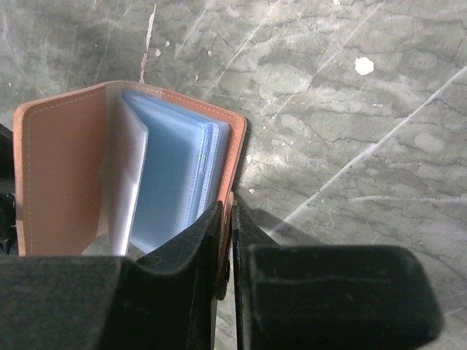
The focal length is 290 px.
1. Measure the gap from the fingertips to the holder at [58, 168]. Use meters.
Distance from the claw tips to the holder at [58, 168] is estimated at 0.088 metres.
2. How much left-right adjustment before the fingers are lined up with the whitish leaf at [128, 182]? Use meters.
To line the gripper up with the whitish leaf at [128, 182], it needs to move 0.060 metres left.
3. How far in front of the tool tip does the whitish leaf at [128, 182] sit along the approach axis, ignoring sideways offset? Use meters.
The along-axis distance from the fingertips to the whitish leaf at [128, 182] works out to 0.016 metres.
